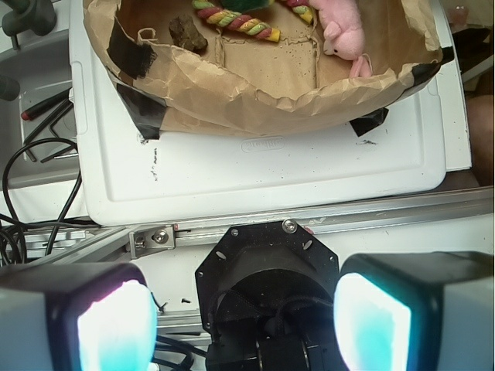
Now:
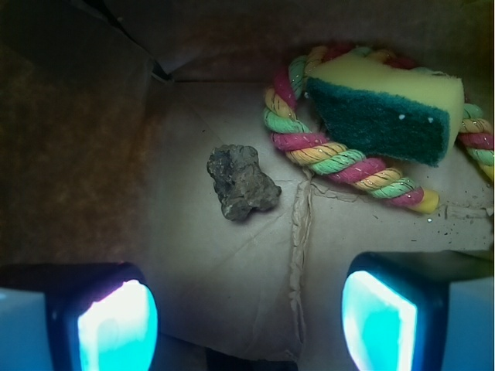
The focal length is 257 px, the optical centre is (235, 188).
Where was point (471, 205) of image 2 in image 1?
[300, 36]
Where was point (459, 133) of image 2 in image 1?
[287, 1]
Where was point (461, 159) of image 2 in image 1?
[291, 15]
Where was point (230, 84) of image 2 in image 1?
out of view
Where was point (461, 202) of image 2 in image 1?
[295, 36]
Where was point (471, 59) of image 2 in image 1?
out of view
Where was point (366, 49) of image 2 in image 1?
out of view
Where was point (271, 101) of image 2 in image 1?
out of view
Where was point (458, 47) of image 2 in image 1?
out of view
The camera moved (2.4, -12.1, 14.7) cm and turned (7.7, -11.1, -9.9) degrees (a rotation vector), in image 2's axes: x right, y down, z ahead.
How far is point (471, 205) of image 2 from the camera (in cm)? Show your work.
In image 1: (300, 36)
Lens distortion: too large to triangulate
Depth by eye ≈ 12.5 cm
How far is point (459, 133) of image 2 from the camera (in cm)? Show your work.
In image 1: (287, 1)
Lens distortion: too large to triangulate
Depth by eye ≈ 12.1 cm
